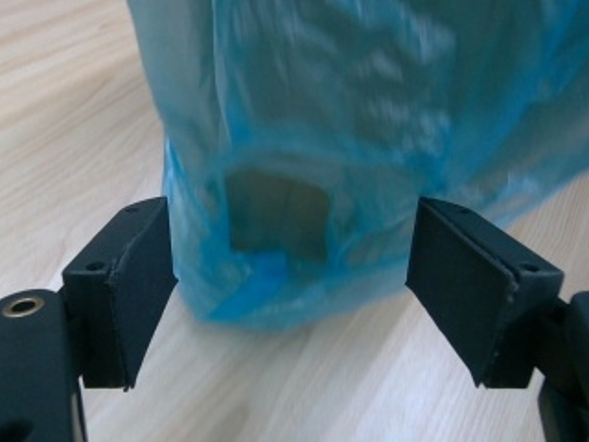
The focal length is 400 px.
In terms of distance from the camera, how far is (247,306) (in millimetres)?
178

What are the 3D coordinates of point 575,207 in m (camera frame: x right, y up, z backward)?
(0.193, 0.010, -0.291)

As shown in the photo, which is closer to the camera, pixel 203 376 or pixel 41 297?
pixel 41 297

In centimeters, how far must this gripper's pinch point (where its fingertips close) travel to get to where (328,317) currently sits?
10.5

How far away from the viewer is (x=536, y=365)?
7.8 cm

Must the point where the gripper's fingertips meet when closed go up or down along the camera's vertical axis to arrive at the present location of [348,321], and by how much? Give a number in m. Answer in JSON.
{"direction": "down", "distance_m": 0.045}

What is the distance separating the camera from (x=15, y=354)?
55 millimetres

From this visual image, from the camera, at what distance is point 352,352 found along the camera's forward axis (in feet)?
0.652

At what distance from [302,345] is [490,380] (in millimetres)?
125

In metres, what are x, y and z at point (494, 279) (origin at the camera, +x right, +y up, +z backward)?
(0.037, -0.011, -0.078)

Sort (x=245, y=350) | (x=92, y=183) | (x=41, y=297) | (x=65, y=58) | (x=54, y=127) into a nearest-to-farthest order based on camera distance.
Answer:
(x=41, y=297) → (x=245, y=350) → (x=92, y=183) → (x=54, y=127) → (x=65, y=58)

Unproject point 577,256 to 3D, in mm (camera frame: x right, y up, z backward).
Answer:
(175, -22, -263)

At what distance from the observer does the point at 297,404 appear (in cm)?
18.0

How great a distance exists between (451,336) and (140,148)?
8.83 inches

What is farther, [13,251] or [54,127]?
[54,127]

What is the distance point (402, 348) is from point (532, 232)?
13.0 centimetres

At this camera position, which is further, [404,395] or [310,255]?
[404,395]

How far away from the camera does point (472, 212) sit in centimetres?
9.9

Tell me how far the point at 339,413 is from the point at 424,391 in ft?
0.143

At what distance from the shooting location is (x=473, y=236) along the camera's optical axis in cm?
8.6

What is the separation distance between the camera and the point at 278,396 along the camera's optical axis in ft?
0.591

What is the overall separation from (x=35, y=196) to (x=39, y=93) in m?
0.098

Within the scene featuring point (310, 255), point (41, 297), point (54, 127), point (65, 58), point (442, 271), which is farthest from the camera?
point (65, 58)

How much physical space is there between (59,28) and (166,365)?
30.3 centimetres

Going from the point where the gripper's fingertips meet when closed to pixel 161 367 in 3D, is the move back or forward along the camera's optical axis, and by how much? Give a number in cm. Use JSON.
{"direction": "forward", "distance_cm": 6.4}

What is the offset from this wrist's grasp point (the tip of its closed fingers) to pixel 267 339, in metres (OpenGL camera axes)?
(-0.014, -0.052, -0.082)

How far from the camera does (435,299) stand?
9.7 cm
